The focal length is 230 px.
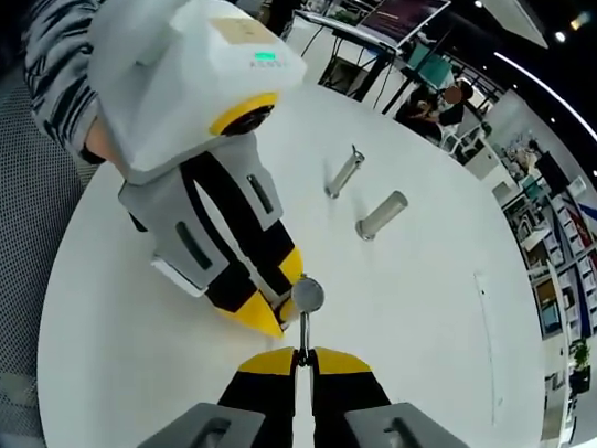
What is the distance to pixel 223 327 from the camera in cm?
14.8

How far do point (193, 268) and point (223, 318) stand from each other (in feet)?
0.231

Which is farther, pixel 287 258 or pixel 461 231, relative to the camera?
pixel 461 231

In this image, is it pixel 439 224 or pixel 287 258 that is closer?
pixel 287 258

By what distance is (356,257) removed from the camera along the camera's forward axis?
0.233 meters

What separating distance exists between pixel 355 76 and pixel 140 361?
2512mm

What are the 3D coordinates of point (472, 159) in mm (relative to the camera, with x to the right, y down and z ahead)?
(2611, -1037, 2699)

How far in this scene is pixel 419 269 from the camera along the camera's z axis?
0.264 metres

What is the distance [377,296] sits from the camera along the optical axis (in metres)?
0.216

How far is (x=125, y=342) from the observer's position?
0.112m

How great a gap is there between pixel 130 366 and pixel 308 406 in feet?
0.435

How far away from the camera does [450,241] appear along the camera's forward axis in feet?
1.116

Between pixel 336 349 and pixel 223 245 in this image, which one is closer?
pixel 223 245

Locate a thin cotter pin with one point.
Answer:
(301, 331)

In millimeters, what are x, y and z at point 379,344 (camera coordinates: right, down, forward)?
(76, 110, 186)

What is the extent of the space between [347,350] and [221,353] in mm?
103

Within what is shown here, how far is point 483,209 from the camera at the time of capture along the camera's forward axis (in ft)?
1.818

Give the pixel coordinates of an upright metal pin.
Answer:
[307, 296]

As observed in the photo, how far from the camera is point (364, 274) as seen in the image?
0.225m
